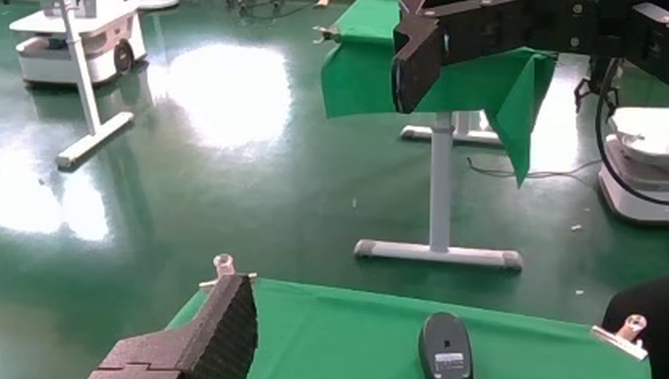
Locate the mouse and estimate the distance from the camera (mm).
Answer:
(446,350), 814 mm

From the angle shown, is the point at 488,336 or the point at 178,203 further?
the point at 178,203

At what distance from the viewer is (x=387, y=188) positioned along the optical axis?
3.14 metres

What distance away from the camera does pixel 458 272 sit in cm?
248.7

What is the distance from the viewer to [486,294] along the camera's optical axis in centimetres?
235.7

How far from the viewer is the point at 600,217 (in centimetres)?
279.0

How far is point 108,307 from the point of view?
97.42 inches

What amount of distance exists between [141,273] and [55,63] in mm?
2361

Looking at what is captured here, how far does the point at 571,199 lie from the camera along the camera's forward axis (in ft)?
9.58

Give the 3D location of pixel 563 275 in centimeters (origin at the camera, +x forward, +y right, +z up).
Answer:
(242.8, 83.1, -30.9)

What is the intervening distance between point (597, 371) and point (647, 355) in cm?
7.2

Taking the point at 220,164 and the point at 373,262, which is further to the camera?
the point at 220,164

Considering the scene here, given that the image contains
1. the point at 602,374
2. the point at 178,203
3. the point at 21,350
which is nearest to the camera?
the point at 602,374

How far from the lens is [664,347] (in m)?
0.83

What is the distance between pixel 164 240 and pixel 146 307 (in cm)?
44.7

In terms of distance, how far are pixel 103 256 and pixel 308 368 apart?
6.859 feet

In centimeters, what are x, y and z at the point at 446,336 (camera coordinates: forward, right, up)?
(83.7, 13.8, -18.1)

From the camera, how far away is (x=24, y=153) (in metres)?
3.63
